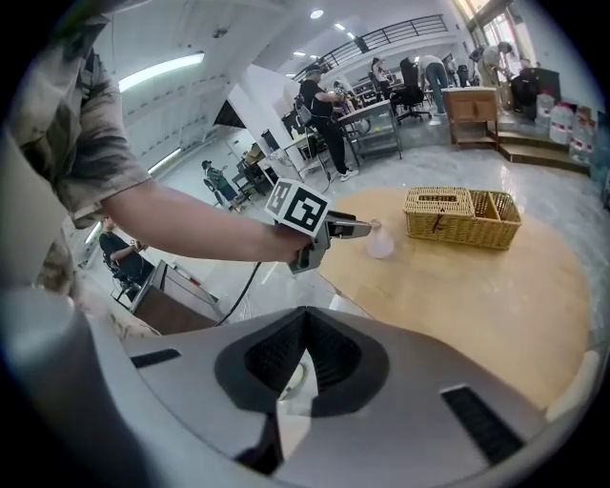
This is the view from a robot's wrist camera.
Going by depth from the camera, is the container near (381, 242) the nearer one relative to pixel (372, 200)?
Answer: Yep.
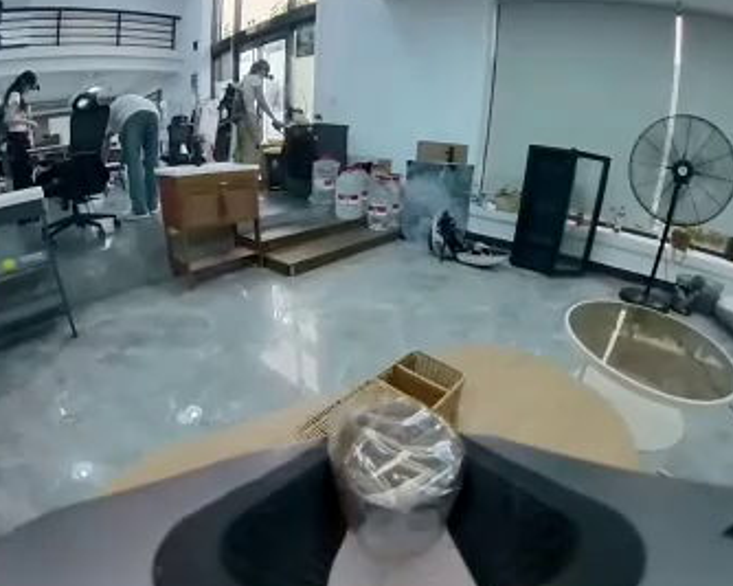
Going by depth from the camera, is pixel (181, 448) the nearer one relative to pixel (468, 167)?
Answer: Yep.
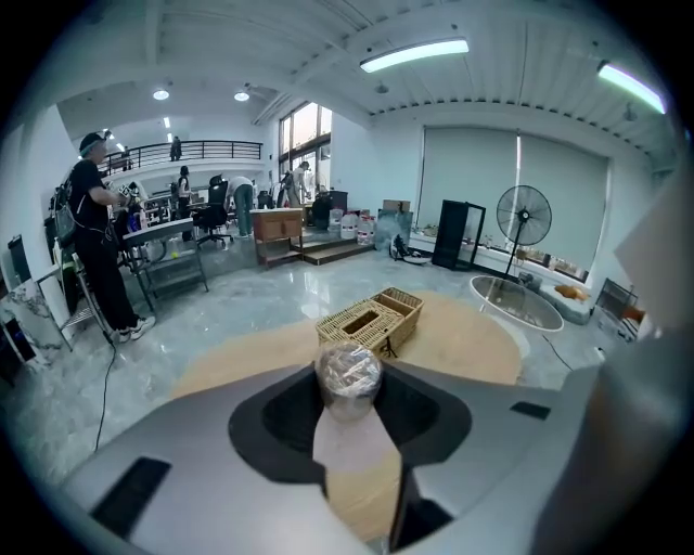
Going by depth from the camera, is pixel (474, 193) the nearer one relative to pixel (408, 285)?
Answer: Nope.
